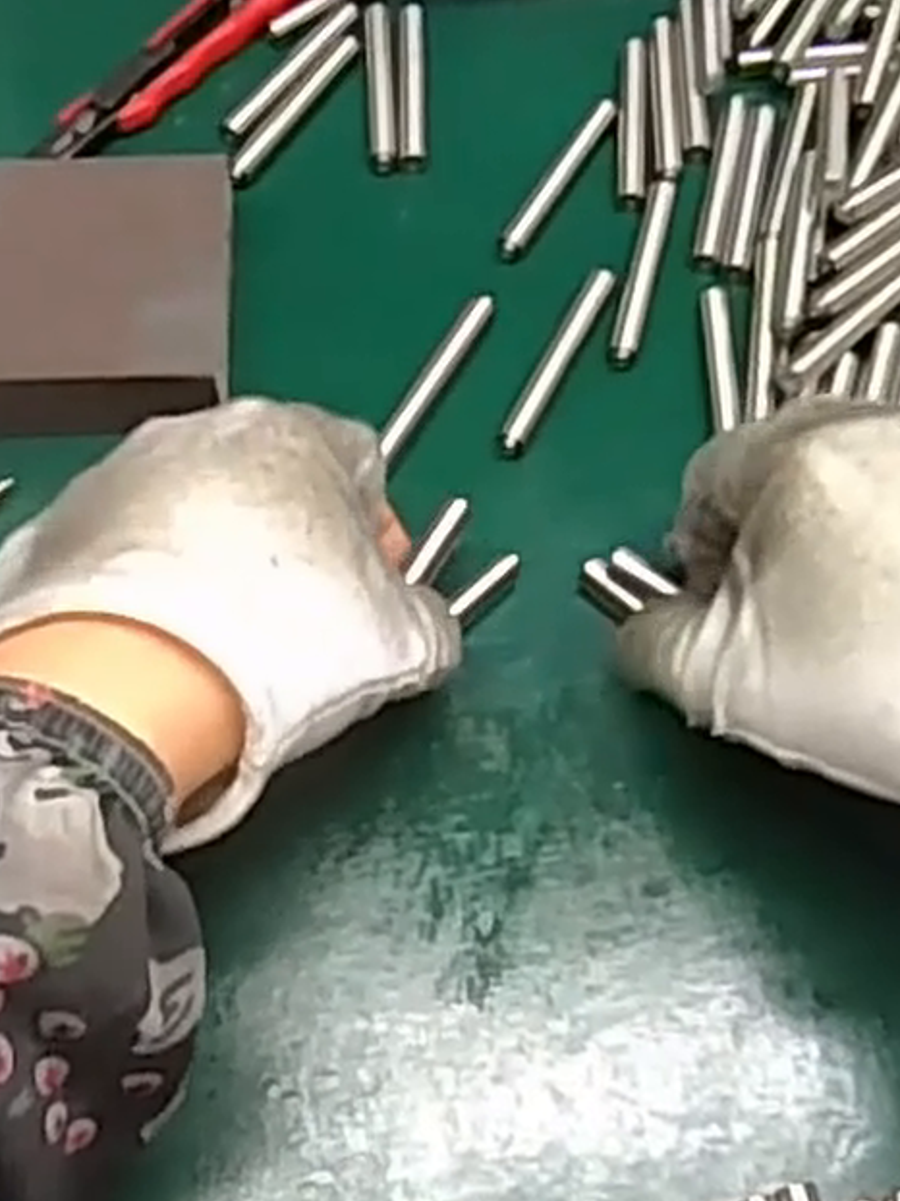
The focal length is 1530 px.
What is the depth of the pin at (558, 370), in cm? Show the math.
Edges: (608, 268), (503, 454)
Actual size ~ 5.3 cm
Apparent size = sqrt((608 - 503)**2 + (454 - 268)**2) = 214 px
Depth = focal length * actual size / apparent size = 1530 * 5.3 / 214 = 37.9 cm
